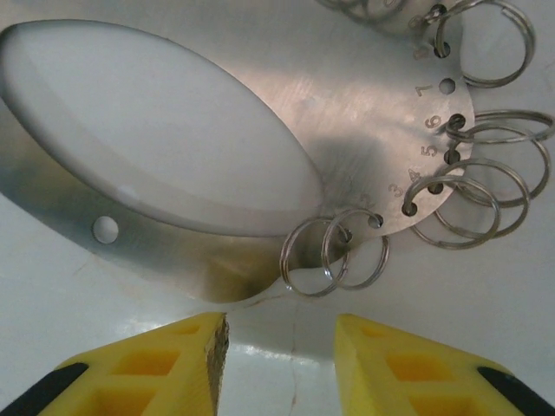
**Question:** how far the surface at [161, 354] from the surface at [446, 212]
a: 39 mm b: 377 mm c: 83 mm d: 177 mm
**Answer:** c

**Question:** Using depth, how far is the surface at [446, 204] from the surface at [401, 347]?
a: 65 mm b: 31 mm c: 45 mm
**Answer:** c

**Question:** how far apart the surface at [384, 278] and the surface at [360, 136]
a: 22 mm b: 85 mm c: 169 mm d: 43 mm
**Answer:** d

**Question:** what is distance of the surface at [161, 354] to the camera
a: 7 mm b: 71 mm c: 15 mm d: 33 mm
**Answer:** b

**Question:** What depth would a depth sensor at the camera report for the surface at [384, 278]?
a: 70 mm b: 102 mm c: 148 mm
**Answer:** b

